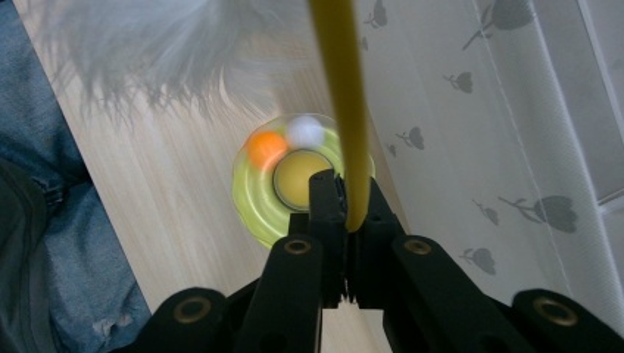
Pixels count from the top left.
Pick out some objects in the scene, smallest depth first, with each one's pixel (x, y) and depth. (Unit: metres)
- white patterned curtain: [496, 121], 0.162 m
- white fluffy fur: [186, 52], 0.299 m

